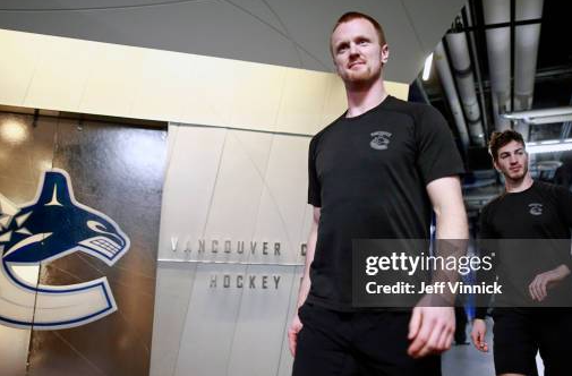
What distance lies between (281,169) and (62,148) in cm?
162

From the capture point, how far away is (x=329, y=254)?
1.24 metres

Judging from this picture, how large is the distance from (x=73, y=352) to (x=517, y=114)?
623cm

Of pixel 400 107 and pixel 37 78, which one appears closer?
pixel 400 107

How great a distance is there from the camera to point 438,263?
1.05 metres

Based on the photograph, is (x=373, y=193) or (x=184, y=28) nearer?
(x=373, y=193)

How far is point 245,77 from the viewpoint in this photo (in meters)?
3.89

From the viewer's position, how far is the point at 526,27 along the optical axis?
493cm

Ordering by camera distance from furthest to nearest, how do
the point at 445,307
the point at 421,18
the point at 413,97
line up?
1. the point at 413,97
2. the point at 421,18
3. the point at 445,307

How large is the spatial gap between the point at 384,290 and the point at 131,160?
9.79 ft

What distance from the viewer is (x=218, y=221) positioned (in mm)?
3690

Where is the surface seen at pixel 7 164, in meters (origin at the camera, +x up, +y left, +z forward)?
(0.17, 2.00, 3.59)

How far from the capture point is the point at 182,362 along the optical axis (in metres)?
3.51

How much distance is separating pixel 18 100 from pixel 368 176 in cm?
318

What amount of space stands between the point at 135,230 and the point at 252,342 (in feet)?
3.91

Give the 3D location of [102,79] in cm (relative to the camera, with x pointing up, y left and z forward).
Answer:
(79, 134, 365)

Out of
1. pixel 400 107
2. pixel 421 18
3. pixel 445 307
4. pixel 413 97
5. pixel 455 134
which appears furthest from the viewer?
pixel 455 134

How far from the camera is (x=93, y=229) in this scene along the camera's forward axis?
3.62 meters

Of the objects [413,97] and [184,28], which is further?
[413,97]

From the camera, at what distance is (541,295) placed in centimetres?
210

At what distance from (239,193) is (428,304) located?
9.24ft

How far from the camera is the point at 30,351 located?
3.42 meters

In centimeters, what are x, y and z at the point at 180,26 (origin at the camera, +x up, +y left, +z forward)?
(108, 70, 335)
